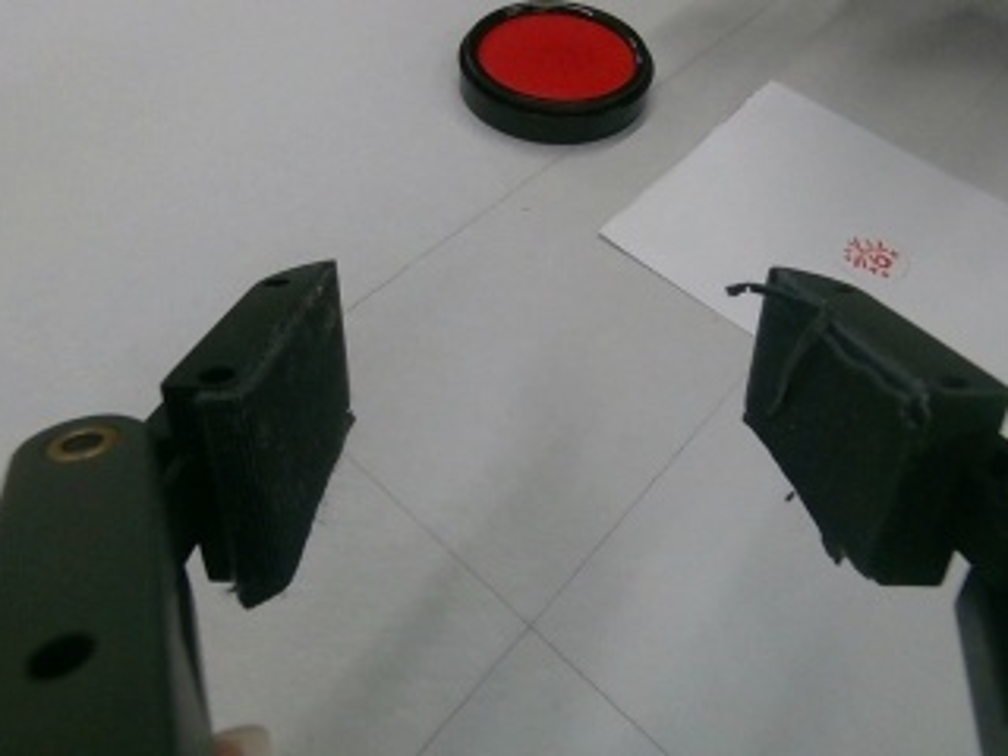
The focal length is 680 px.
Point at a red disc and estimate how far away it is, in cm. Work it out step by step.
Location: (552, 55)
Edges: (480, 56), (634, 56)
Span in pixels = 634 − 480 = 154 px
Physical span ≈ 5.5 cm
Distance from the camera = focal length × physical span ÷ span in pixels = 680 × 5.5 ÷ 154 = 24.3 cm
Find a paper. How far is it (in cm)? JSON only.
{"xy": [795, 193], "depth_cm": 22.2}
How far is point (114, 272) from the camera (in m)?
0.190
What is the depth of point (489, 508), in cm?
15.7
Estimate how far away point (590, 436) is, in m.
0.169
